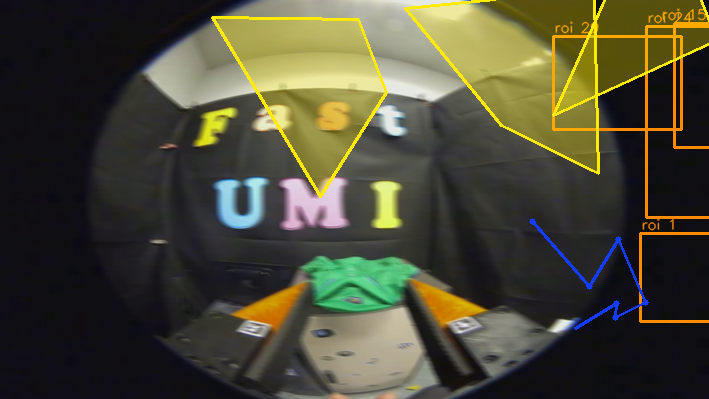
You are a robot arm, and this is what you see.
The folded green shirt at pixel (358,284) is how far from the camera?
375 mm.

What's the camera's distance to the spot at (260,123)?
960 mm.

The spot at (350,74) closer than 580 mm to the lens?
No.

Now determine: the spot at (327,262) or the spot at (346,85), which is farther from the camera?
The spot at (346,85).

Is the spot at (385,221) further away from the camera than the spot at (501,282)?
Yes.

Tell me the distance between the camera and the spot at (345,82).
1120 mm.

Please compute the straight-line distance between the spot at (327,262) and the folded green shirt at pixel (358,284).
165 mm.

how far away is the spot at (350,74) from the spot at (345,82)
141 mm.

